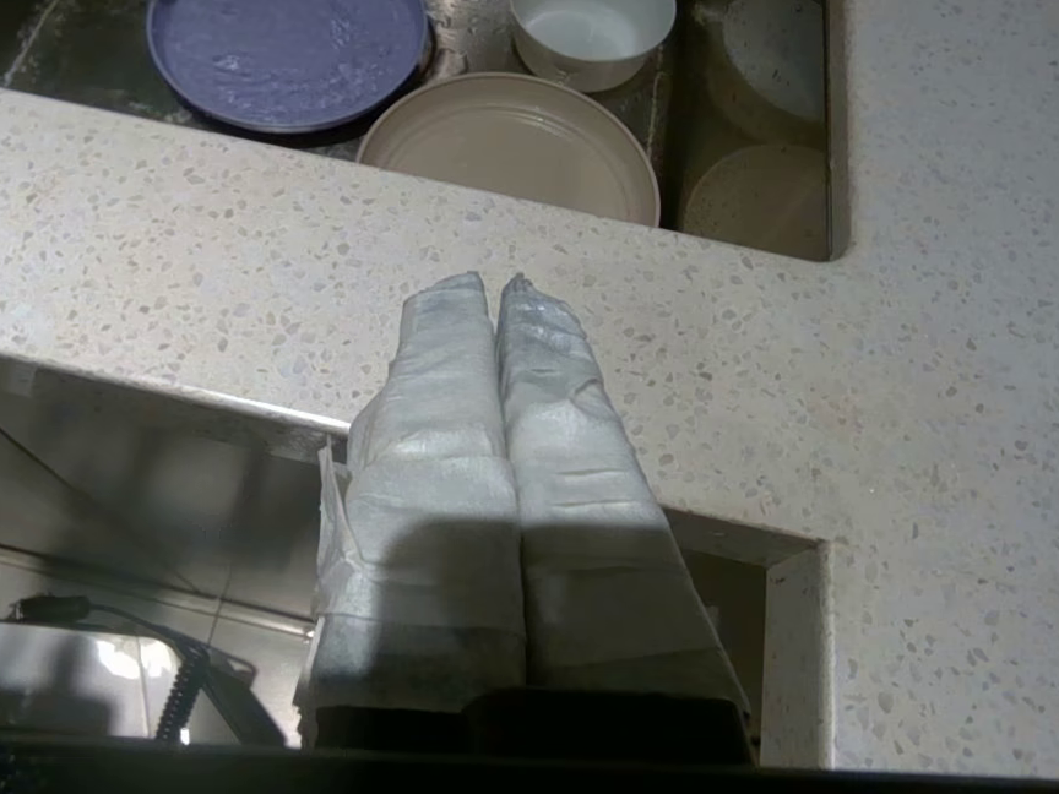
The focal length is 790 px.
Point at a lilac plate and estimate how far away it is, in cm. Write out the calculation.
Location: (286, 26)
Edges: (146, 32), (429, 32)
Span in pixels = 429 − 146 = 283 px
Actual span ≈ 20.1 cm
Depth = focal length × actual span ÷ span in pixels = 790 × 20.1 ÷ 283 = 56.1 cm
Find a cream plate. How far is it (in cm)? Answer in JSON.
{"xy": [508, 143], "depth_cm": 54.5}
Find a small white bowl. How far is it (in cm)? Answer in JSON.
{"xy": [591, 11], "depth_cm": 60.0}
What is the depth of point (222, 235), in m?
0.258
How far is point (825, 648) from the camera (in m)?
0.210
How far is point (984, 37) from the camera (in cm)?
31.9
